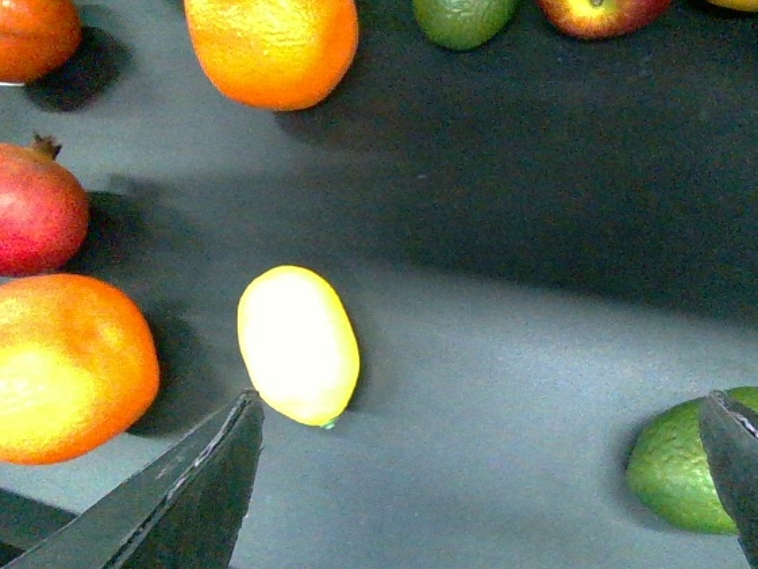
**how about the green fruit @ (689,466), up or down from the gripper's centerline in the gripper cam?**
Down.

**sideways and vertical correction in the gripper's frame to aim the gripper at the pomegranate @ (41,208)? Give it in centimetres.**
22.8 cm left, 4.0 cm down.

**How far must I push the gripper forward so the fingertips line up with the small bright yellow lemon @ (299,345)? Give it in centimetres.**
12.4 cm.

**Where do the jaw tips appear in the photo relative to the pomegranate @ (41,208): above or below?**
Below.

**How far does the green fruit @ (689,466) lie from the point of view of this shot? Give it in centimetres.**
19.9 cm.

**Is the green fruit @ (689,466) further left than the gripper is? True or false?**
False.

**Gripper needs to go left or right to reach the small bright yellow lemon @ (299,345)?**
Left.

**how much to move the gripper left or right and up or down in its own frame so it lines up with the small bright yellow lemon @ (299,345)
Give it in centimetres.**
6.9 cm left, 7.5 cm down.

